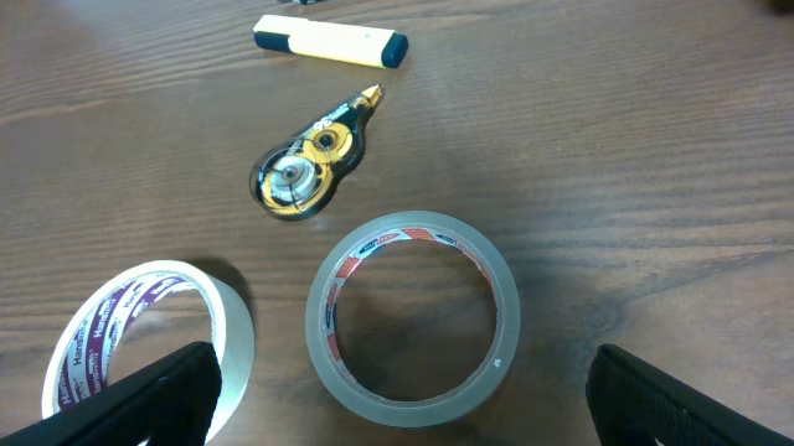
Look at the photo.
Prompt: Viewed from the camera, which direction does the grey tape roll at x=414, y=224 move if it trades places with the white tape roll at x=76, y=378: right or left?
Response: Left

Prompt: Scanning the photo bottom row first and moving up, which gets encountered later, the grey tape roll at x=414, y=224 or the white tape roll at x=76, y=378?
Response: The grey tape roll

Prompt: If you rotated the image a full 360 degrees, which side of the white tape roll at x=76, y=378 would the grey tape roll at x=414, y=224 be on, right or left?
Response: Right

